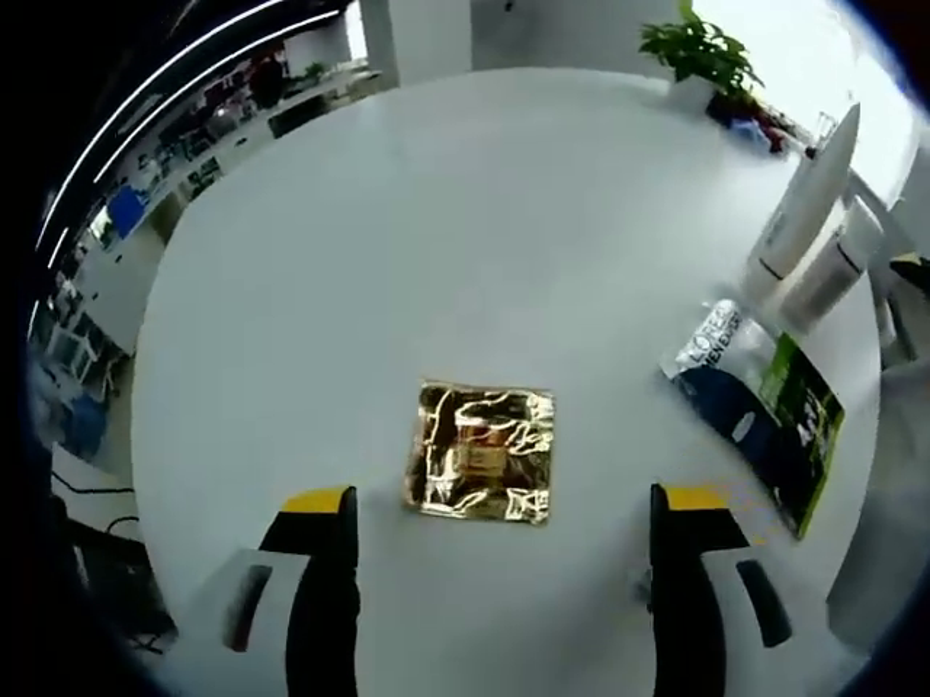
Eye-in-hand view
**Question:** For my lab report, what is the width of the gold foil sachet at (483,443)?
**Answer:** 0.062 m.

**Question:** How far off is the gold foil sachet at (483,443) from whoever took this picture?
**Answer:** 0.137 m.

